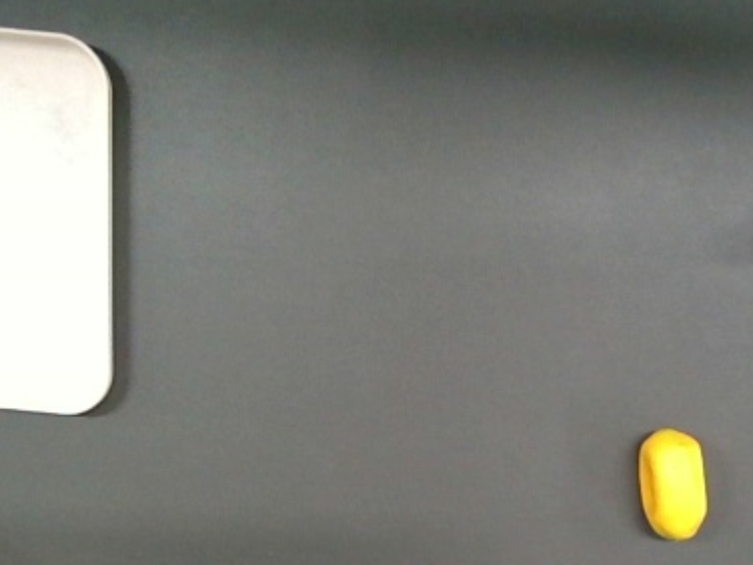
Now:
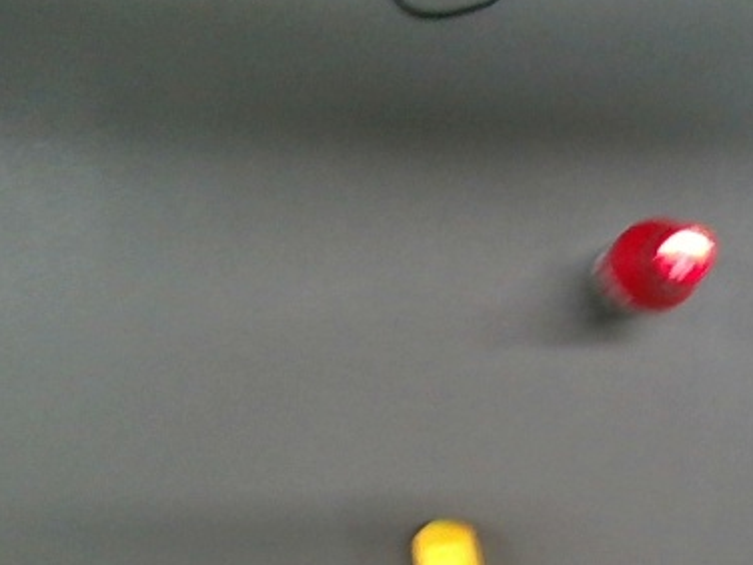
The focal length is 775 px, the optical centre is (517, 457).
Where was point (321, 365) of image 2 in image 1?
[562, 273]
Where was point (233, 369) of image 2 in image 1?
[476, 273]
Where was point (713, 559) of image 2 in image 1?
out of view
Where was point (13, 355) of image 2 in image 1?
[265, 250]
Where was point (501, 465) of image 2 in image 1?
[725, 379]
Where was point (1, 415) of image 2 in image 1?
[248, 309]
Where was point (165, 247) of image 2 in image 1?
[422, 151]
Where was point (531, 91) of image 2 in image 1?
out of view
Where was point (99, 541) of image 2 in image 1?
[331, 437]
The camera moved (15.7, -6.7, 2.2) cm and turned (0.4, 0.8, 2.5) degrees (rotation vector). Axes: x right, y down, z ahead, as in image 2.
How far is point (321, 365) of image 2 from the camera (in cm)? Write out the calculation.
In image 1: (562, 273)
Lens distortion: small
Without the rotation = (562, 273) rotated by (-0.4, -0.8, -2.5) degrees = (543, 277)
Parallax in x = 543 - 321 = 222 px
Pixels from centre = 543 - 517 = 26 px
Depth = (focal length × move right - pixels from centre × move ahead) / parallax = (775 × 15.7 - 26 × 2.2) / 222 = (12167.5 - 57.2) / 222 = 12110.3 / 222 = 54.6 cm
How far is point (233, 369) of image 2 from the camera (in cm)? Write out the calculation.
In image 1: (476, 273)
Lens distortion: small
Without the rotation = (476, 273) rotated by (-0.4, -0.8, -2.5) degrees = (457, 281)
Parallax in x = 457 - 233 = 224 px
Pixels from centre = 457 - 517 = -60 px
Depth = (focal length × move right - pixels from centre × move ahead) / parallax = (775 × 15.7 - (-60) × 2.2) / 224 = (12167.5 - (-132)) / 224 = 12299.5 / 224 = 54.9 cm
